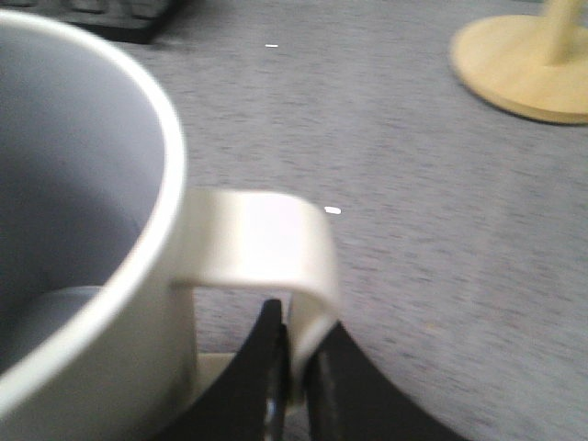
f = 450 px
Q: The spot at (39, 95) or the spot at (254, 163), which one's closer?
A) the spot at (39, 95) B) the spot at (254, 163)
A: A) the spot at (39, 95)
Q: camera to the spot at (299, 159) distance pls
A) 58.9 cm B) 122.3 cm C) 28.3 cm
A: C) 28.3 cm
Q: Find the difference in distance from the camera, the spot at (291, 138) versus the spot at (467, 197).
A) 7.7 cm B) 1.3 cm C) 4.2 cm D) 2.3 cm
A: C) 4.2 cm
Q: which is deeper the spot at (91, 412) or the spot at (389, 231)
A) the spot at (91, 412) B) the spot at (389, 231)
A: B) the spot at (389, 231)
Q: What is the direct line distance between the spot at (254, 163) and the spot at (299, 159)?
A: 2.8 cm.
